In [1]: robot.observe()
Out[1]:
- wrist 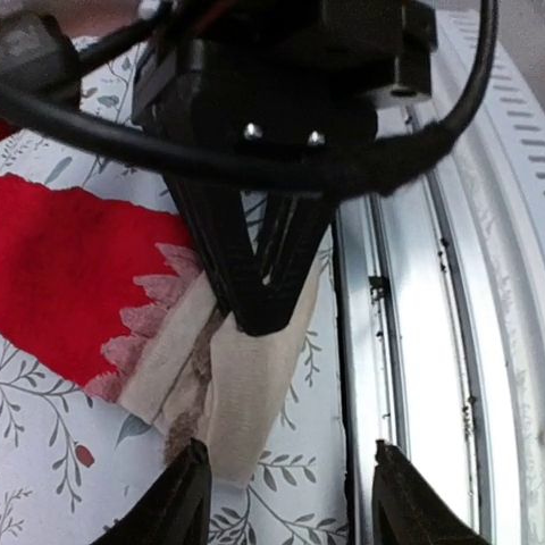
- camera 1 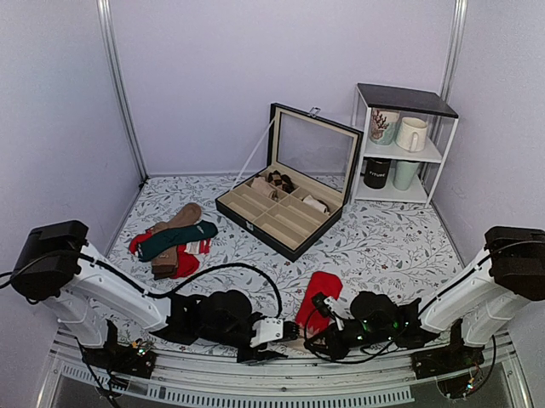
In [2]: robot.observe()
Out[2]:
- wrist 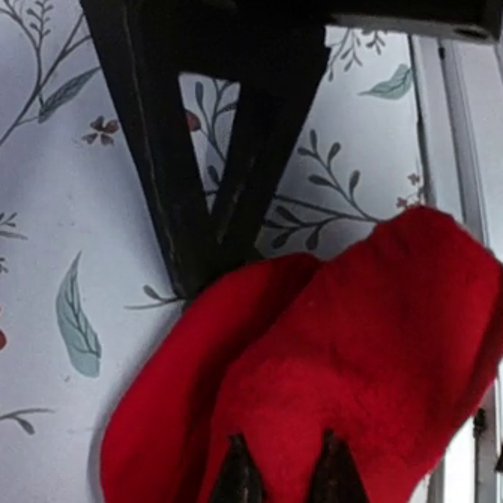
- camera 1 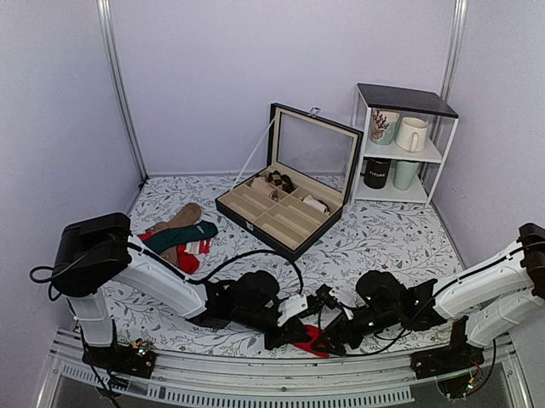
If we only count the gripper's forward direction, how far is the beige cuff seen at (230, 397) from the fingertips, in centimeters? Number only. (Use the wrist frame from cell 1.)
2.6
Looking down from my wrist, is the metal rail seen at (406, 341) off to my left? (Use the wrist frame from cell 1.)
no
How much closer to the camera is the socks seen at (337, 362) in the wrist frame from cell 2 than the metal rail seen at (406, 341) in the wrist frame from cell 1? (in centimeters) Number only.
4.6
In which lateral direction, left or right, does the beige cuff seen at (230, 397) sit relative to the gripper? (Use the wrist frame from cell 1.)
left
